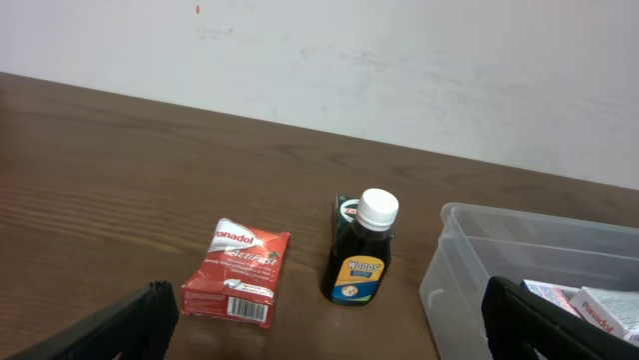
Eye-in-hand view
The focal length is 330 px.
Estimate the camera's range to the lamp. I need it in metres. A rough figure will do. I can't spot any lamp.
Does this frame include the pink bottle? No.
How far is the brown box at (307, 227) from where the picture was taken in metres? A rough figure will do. I can't spot any brown box.
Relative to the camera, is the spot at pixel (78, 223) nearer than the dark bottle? No.
